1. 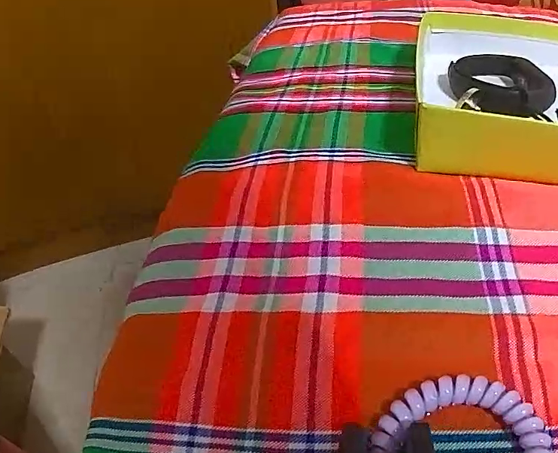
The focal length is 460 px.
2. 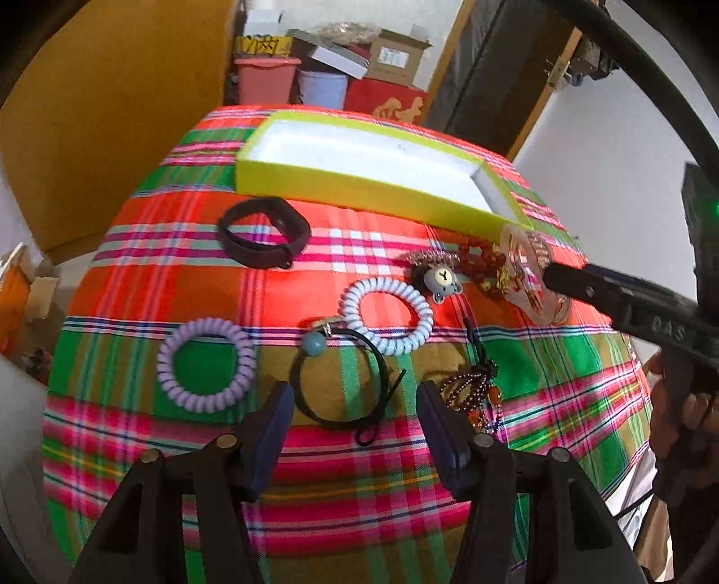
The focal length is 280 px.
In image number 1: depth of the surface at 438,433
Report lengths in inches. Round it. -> around 5 inches
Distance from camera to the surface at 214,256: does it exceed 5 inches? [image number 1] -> yes
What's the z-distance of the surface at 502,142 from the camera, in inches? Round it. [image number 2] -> around 60 inches
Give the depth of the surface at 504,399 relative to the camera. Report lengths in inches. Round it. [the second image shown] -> around 6 inches
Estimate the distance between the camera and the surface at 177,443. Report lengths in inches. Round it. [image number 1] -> around 5 inches
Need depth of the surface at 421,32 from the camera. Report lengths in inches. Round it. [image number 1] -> around 10 inches
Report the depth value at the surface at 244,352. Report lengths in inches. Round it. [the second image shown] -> around 5 inches
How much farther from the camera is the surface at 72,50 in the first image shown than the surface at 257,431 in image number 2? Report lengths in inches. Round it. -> 24 inches
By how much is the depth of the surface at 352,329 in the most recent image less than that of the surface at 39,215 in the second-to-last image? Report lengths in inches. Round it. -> 29 inches
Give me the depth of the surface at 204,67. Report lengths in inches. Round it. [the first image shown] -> around 29 inches
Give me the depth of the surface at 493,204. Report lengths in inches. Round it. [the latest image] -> around 11 inches
